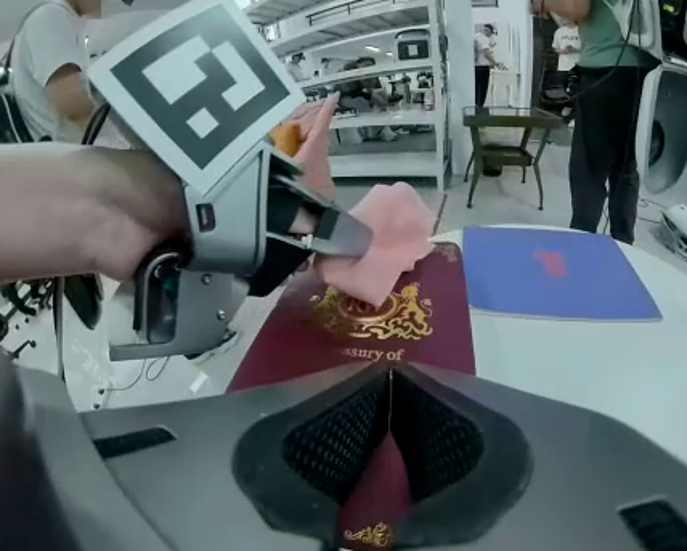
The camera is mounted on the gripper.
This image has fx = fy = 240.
From the viewpoint of this photo, the pink cloth located at (384, 235) is 200mm away.
In this image, the depth of the blue book located at (557, 273) is roughly 193mm.
The camera's distance to the gold crest located at (376, 315) comes out to 172mm.
The actual distance between the pink cloth located at (384, 235) and the blue book located at (557, 273) is close to 190mm.
The estimated distance from point (506, 77) to the gold crest located at (376, 315) is 4796mm.
Point (506, 77) is more remote from the camera than point (445, 196) by 945mm.
Along the camera's viewing axis, point (414, 236) is 204mm out.
